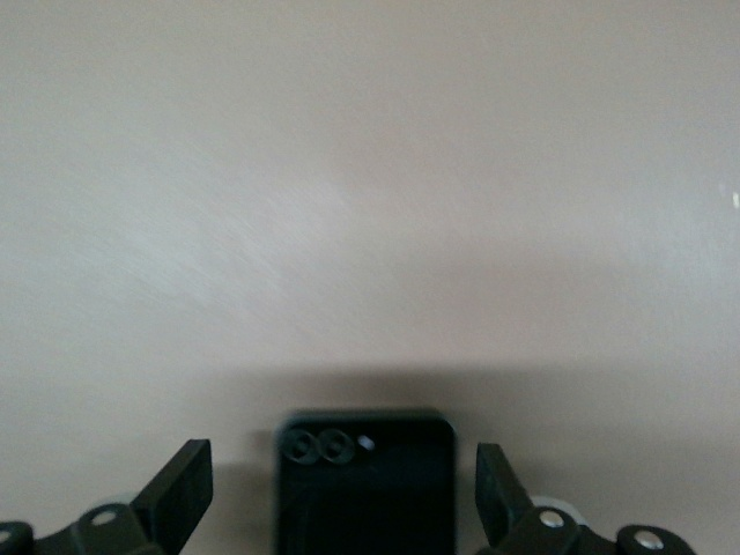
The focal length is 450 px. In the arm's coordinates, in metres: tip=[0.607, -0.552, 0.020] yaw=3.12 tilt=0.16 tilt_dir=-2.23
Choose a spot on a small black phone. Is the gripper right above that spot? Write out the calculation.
Small black phone: at (365, 479)
Where the gripper would land: (344, 441)
Gap right in the image ~ 0.008 m
Gap up in the image ~ -0.015 m
Image right, in the arm's axes = (cos(yaw), sin(yaw)) = (cos(3.12), sin(3.12)) = (-1.000, 0.022)
Image up, in the arm's axes = (-sin(yaw), cos(yaw)) = (-0.022, -1.000)
Move = gap right * image right + gap up * image up = 0.008 * (-1.000, 0.022) + (-0.015) * (-0.022, -1.000) = (-0.008, 0.015) m
Goal = tip + move = (0.607, -0.552) + (-0.008, 0.015) = (0.599, -0.537) m
Distance to move = sqrt((-0.008)**2 + 0.015**2) = 0.017 m
Lined up (within 0.02 m)? 0.017 < 0.02, so yes
